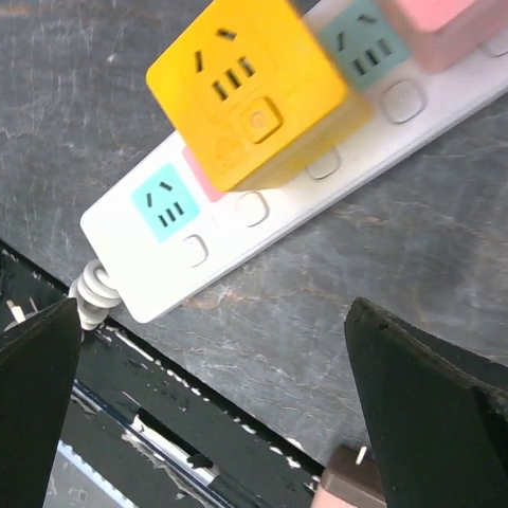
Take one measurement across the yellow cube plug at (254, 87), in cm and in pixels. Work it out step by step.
Actual size ≈ 5.7 cm
Endpoints: (186, 141), (315, 41)
Size in the image = √((315 - 186)² + (141 - 41)²) = 163 px
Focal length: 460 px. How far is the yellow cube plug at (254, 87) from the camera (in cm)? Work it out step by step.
Depth = focal length × actual size / size in the image = 460 × 5.7 / 163 = 16.1 cm
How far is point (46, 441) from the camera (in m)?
0.118
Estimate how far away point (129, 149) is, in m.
0.295
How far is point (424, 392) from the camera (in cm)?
9.3
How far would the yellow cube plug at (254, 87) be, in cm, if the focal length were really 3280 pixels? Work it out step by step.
Depth = focal length × actual size / size in the image = 3280 × 5.7 / 163 = 114.7 cm
